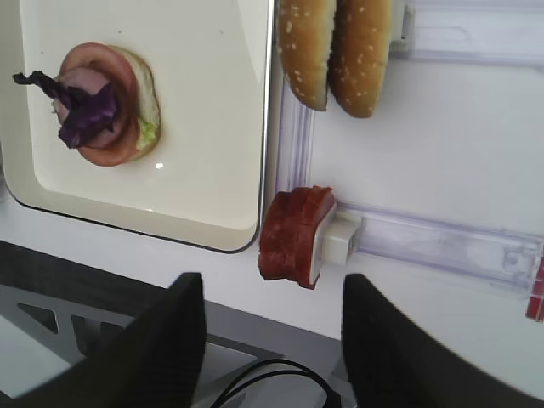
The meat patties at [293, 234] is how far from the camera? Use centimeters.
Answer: It's about 24.6 centimeters away.
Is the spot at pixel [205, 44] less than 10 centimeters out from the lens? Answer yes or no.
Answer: no
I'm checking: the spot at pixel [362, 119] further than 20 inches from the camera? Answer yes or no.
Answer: no
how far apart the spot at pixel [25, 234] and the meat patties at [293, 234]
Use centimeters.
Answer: About 31.7 centimeters apart.
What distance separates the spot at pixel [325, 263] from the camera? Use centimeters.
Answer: Roughly 31.0 centimeters.
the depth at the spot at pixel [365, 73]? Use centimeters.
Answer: It's about 19.4 centimeters away.
